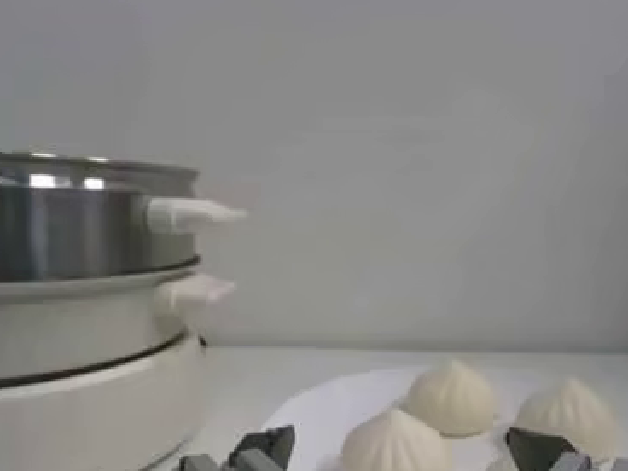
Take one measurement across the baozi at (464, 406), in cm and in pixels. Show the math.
Actual size ≈ 7.3 cm
Endpoints: (418, 377), (493, 424)
Size in the image = √((493 - 418)² + (424 - 377)²) = 89 px
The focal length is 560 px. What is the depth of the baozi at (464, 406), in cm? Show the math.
Depth = focal length × actual size / size in the image = 560 × 7.3 / 89 = 45.9 cm
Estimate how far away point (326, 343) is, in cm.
71.7
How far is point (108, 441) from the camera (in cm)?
35.6
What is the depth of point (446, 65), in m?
0.643
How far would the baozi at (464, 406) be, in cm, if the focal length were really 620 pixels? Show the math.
Depth = focal length × actual size / size in the image = 620 × 7.3 / 89 = 50.9 cm
